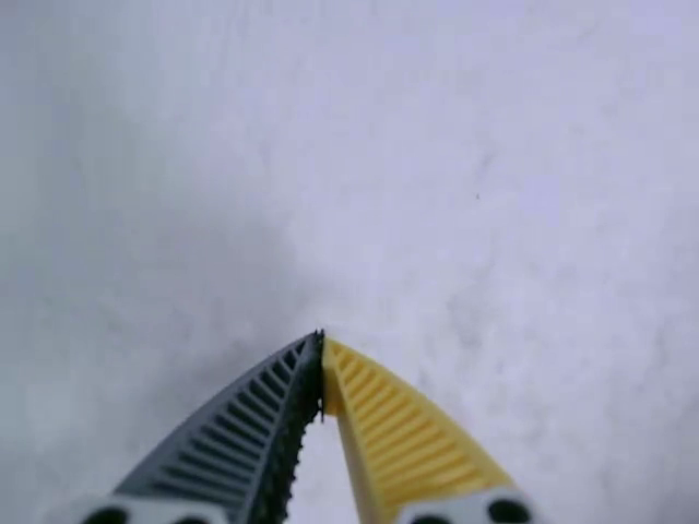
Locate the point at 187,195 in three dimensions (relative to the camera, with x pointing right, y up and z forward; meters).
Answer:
(-0.047, 0.020, 0.143)

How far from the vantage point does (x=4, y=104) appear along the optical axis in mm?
142

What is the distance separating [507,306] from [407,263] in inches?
1.25

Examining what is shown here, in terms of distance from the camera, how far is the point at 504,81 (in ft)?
0.48

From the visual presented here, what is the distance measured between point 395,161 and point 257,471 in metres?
0.09

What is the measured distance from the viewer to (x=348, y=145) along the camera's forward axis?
0.14m

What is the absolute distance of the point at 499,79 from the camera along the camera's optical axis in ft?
0.48

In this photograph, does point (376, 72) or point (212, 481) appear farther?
point (376, 72)

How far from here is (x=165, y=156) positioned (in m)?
0.14

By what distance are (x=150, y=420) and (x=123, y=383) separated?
0.51 inches

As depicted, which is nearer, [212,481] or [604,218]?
[212,481]

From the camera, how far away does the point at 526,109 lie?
0.478 ft

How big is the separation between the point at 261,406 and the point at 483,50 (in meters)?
0.12

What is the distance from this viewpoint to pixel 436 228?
144 mm

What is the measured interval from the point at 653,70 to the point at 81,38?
0.551ft

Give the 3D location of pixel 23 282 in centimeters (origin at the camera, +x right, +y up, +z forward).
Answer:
(-9.3, -0.5, 14.2)

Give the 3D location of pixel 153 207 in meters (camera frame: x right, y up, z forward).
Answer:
(-0.056, 0.016, 0.143)

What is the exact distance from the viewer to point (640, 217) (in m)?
0.15

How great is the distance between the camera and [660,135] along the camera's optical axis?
146 millimetres

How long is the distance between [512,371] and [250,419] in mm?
83

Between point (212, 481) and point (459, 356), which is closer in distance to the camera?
point (212, 481)
